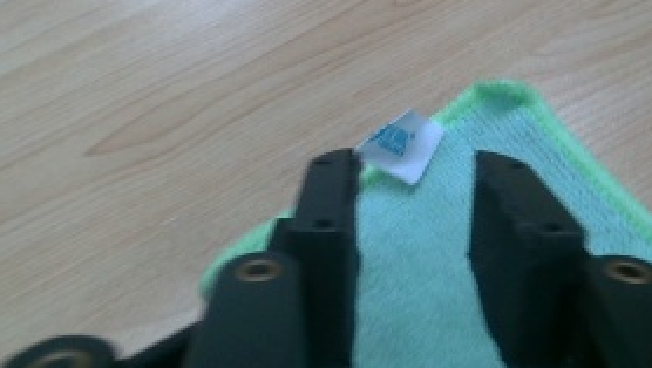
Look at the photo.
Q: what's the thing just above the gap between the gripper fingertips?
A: It's a small white tag with a blue-green print on it.
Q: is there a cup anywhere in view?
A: No, no cup in view.
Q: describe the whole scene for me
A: A teal cloth with a brighter green edge lies on a light wood-grain surface, with a small white tag with a blue-green print at its edge. Two black gripper fingers reach in from the bottom of the frame, over the cloth. Nothing else is on the visible part of the surface.
Q: How far from the small white label seen at [402, 146] is the surface at [273, 345] (inches)?
A: 4.6 inches.
Q: distance from camera to the surface at [615, 324] (inches)?
A: 2.3 inches.
